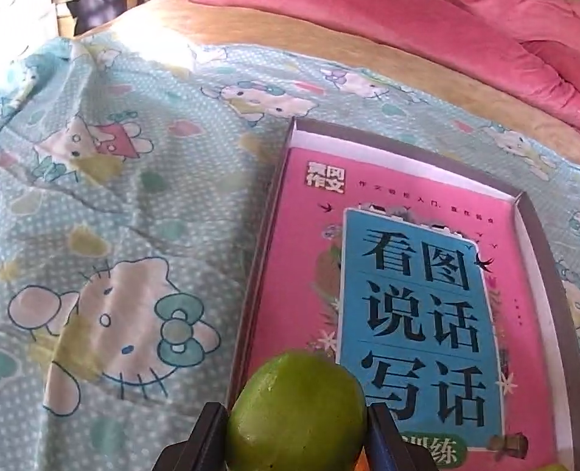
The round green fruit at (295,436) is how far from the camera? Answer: ~91 mm
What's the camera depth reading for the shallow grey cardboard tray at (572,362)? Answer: ~197 mm
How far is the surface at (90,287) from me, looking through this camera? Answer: ~202 mm
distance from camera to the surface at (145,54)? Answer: ~368 mm
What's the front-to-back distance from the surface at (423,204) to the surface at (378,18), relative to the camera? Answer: ~306 mm
